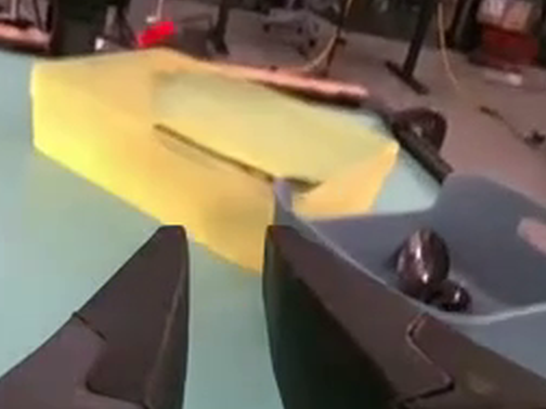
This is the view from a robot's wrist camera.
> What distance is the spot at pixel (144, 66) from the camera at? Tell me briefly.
The depth of the spot at pixel (144, 66) is 64.3 cm.
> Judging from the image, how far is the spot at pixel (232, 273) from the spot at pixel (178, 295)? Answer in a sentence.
The 3D distance between the spot at pixel (232, 273) and the spot at pixel (178, 295) comes to 37.9 cm.
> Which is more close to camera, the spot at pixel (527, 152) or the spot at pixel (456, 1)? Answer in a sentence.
Of the two, the spot at pixel (527, 152) and the spot at pixel (456, 1), the one nearest the camera is the spot at pixel (527, 152).
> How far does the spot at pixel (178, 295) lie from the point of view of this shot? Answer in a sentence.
In this image, the depth of the spot at pixel (178, 295) is roughly 8.1 cm.
